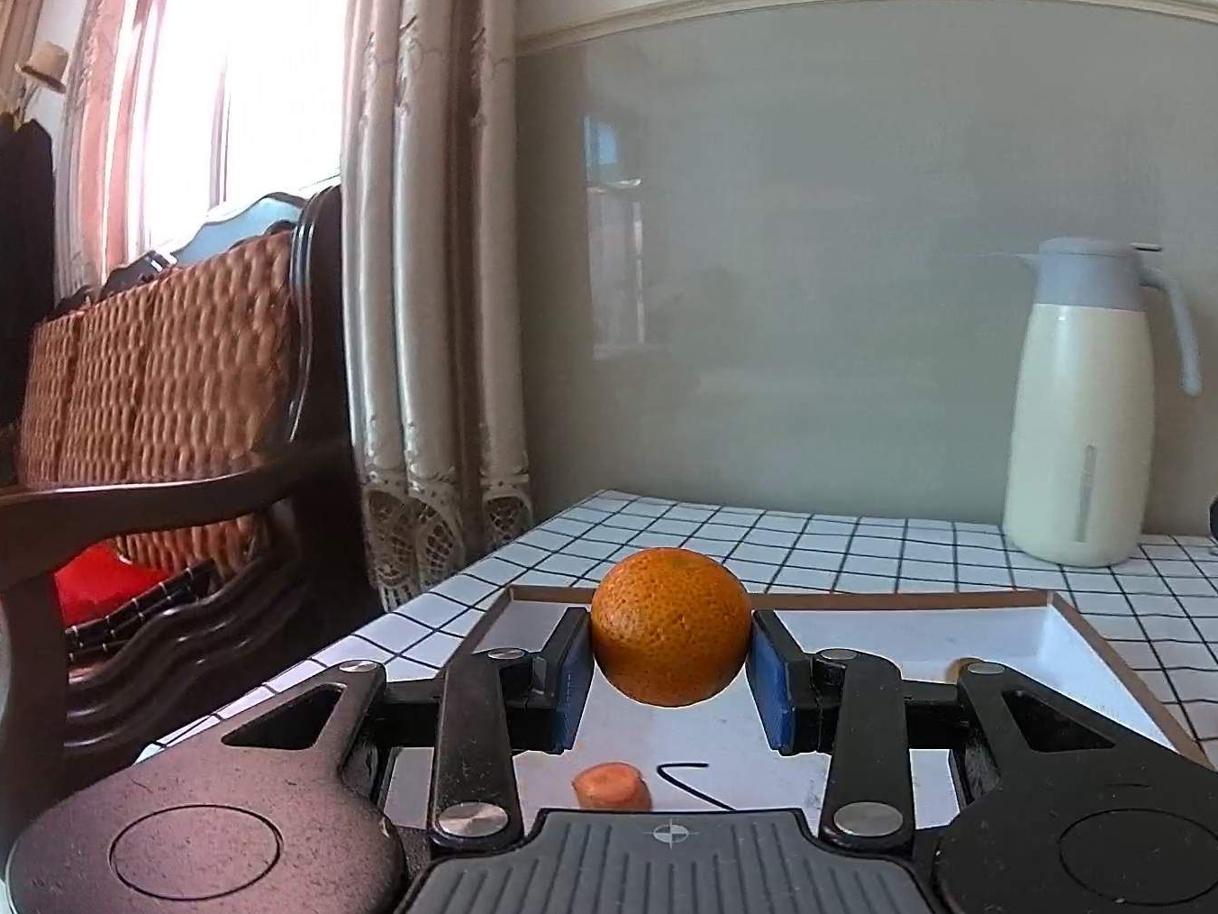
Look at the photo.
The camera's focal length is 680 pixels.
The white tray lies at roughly 31 cm from the camera.
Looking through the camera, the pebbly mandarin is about 13 cm away.
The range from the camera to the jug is 46 cm.
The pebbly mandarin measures 3 cm across.
